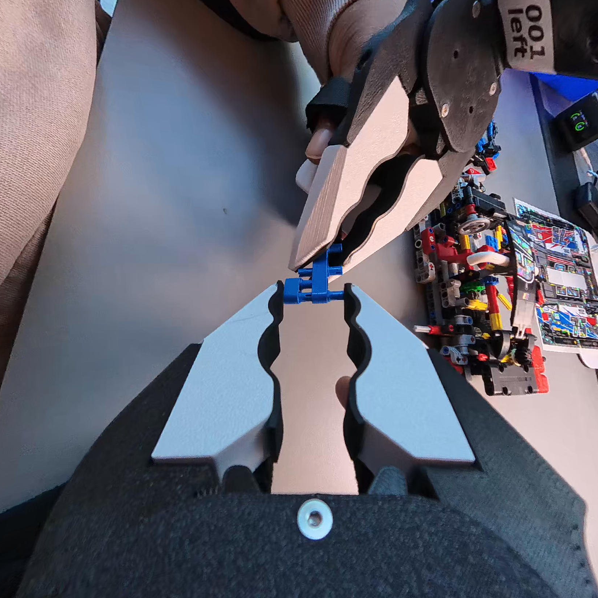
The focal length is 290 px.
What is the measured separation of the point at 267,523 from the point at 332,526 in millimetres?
11

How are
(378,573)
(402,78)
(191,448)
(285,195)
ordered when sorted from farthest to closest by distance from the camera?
(285,195) > (402,78) > (191,448) > (378,573)

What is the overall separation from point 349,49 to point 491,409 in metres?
0.21

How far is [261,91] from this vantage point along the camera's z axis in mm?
237

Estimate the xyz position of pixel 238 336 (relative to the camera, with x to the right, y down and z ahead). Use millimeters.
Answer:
(-19, 13, 98)

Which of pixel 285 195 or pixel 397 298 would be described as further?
pixel 397 298

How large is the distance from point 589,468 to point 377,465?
1.366 feet

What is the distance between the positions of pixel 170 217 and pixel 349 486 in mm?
199

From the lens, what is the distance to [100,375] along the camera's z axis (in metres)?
0.14

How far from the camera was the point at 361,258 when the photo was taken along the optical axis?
167mm

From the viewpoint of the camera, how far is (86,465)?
0.06 m

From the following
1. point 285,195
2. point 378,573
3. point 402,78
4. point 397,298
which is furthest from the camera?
point 397,298

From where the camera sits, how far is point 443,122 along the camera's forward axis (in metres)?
0.16

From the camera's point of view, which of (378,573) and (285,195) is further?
(285,195)

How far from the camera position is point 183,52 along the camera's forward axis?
0.707 feet

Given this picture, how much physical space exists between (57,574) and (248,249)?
0.17 m

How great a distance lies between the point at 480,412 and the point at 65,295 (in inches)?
6.98

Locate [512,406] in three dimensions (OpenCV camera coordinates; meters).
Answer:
(0.212, 0.107, 0.271)

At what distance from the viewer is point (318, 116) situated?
0.17 meters

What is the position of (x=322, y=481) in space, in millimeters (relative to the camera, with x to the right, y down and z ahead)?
(15, 113, 174)

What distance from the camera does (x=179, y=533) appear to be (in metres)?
0.05

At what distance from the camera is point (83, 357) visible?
0.473ft

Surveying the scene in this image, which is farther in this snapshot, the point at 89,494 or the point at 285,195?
the point at 285,195
